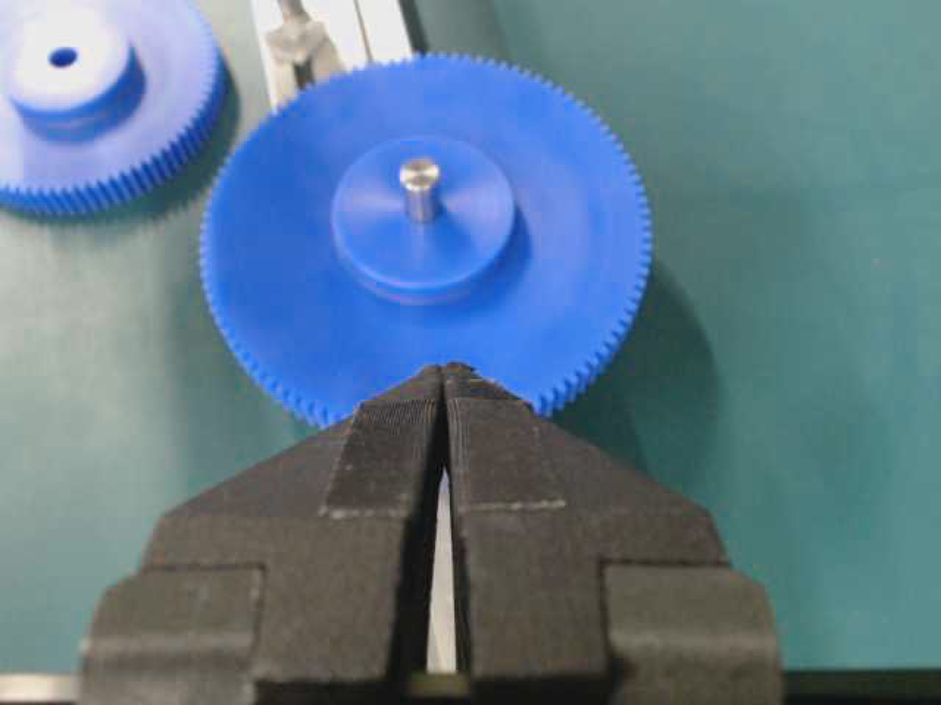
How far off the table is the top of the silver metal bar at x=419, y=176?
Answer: It reaches 82 millimetres.
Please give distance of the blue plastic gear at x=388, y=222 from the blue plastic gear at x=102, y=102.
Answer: Approximately 158 millimetres.
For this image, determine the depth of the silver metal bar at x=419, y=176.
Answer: Estimated at 300 millimetres.
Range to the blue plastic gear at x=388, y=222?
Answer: The depth is 316 millimetres.
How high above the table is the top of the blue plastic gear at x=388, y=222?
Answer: Its top is 80 millimetres up.
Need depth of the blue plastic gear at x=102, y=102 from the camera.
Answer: Around 392 millimetres.
